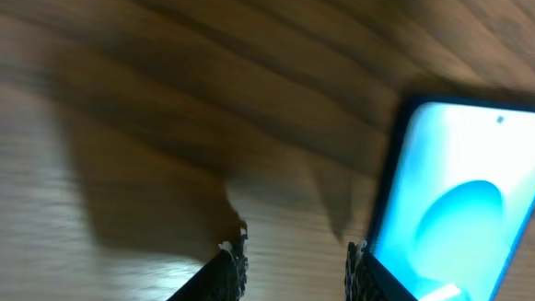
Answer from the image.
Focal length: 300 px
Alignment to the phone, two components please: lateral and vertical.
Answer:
Right: 6.3 centimeters, up: 3.0 centimeters.
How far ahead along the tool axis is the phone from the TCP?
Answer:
2.4 centimeters.
